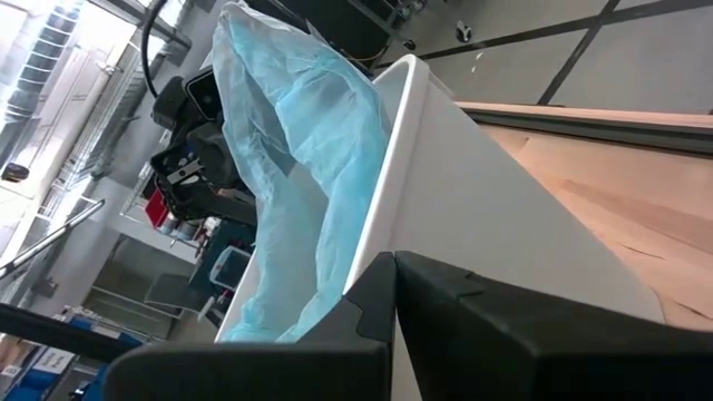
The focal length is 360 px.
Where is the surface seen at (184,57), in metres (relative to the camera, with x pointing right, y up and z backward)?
(-2.204, 1.854, -4.540)

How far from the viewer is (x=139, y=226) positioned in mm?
4729

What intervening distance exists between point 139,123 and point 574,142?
17.488 feet

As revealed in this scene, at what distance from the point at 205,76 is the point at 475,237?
323mm

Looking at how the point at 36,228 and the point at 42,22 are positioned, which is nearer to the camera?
the point at 42,22

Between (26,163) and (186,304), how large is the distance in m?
2.804

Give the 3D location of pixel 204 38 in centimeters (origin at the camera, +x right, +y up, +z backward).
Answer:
(-195.2, 209.7, -454.6)

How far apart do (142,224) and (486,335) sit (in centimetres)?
550.4

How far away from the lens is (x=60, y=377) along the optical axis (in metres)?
3.222

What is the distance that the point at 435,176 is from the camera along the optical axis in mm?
166

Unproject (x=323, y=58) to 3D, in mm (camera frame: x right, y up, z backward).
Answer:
(-19, 80, -198)

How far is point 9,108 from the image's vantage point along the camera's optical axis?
3065 millimetres

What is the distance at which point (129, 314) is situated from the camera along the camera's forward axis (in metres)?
4.541

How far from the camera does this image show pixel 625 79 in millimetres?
1391

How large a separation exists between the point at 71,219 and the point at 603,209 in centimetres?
562.0

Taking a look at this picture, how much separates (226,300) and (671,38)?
2.880 meters

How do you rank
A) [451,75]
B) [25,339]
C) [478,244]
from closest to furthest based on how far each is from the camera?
[478,244] < [25,339] < [451,75]

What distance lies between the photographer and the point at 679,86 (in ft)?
3.934

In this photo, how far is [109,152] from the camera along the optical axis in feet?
15.171

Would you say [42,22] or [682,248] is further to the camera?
[42,22]

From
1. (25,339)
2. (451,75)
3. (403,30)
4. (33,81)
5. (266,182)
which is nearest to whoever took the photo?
(266,182)

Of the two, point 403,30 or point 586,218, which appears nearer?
point 586,218

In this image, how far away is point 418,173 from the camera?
0.158 m
